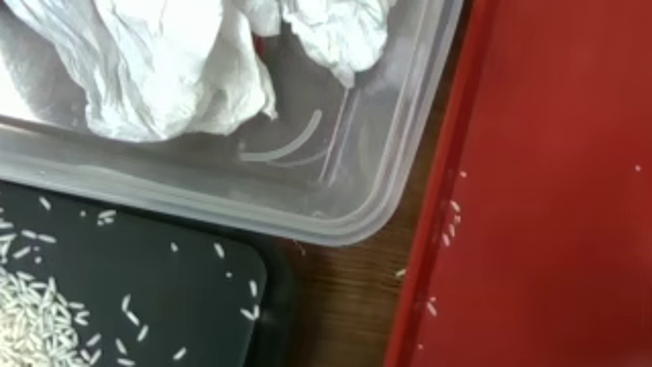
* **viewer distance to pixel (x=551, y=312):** 30.0 cm
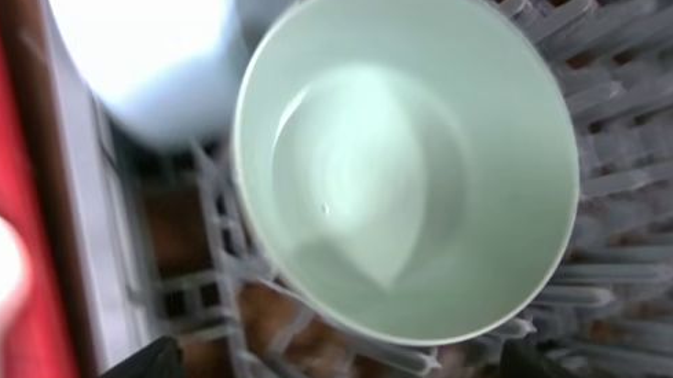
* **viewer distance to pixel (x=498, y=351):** 28.4 cm
